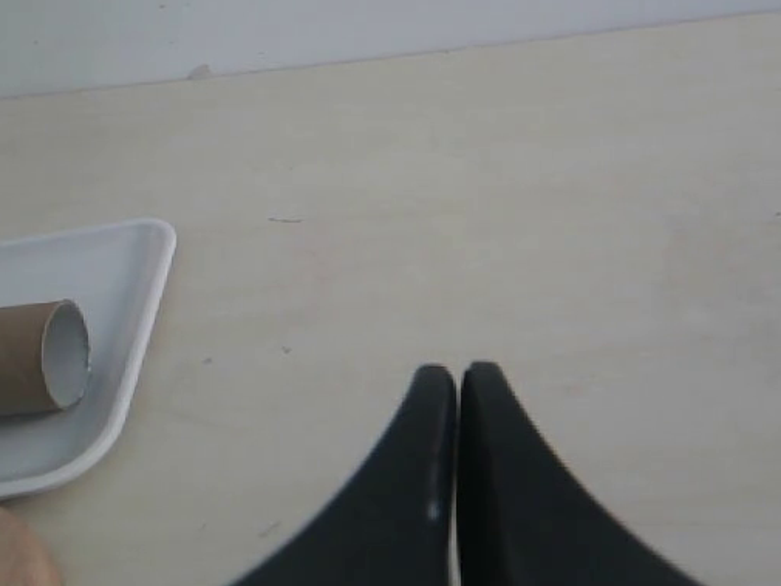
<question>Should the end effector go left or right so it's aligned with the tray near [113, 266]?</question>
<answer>left</answer>
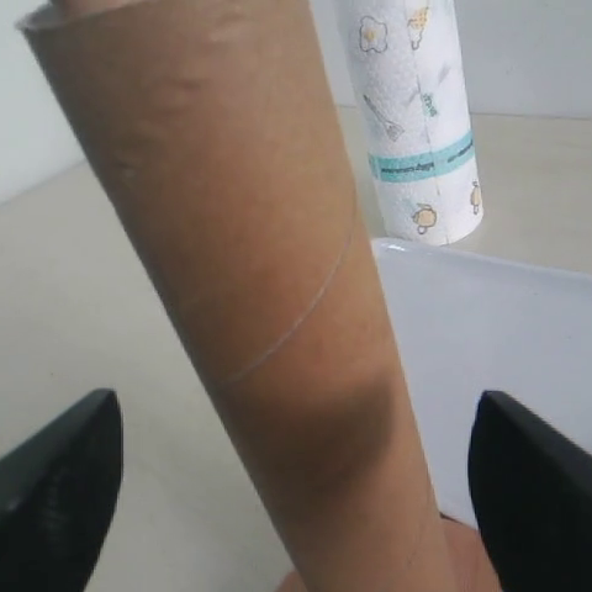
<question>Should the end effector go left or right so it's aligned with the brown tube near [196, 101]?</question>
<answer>left</answer>
